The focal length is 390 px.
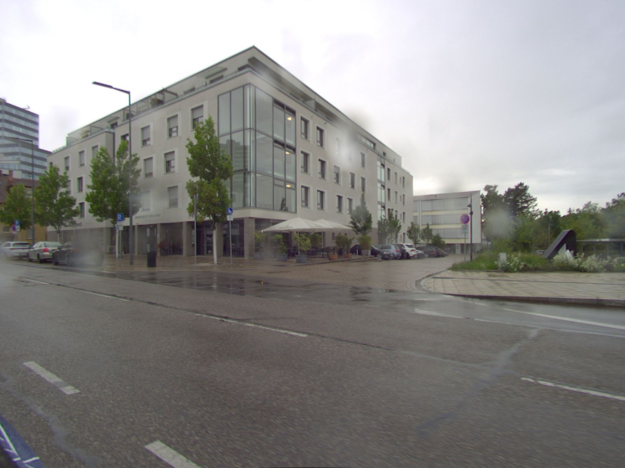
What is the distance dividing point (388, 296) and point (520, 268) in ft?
45.7

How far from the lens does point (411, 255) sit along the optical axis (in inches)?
1740

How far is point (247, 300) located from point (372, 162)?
31.5m

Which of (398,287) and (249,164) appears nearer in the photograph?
(398,287)

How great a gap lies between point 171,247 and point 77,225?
18415 mm

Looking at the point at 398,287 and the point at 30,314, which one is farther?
the point at 398,287

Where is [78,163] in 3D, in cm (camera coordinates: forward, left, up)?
(4679, 2830, 833)

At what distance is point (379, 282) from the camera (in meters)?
15.2

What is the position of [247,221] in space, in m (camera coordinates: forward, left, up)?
(27.56, 4.64, 0.88)

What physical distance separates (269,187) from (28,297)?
24335mm

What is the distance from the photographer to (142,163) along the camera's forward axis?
37.0 meters

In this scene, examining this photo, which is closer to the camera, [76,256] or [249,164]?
[76,256]

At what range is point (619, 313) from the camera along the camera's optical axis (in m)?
8.62

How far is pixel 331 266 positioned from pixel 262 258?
4.98 metres

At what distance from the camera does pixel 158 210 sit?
35.1 metres

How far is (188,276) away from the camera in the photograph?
56.4 feet

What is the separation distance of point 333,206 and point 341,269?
18.9m

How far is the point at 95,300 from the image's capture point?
33.6 feet

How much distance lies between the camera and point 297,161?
111 ft

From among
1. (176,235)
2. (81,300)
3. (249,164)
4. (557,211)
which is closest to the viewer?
(81,300)

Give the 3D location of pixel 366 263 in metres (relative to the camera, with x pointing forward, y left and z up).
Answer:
(29.63, -4.08, -2.13)

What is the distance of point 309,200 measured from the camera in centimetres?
3573

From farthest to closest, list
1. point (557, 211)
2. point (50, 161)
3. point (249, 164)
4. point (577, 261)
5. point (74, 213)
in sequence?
point (557, 211) > point (50, 161) > point (74, 213) > point (249, 164) > point (577, 261)
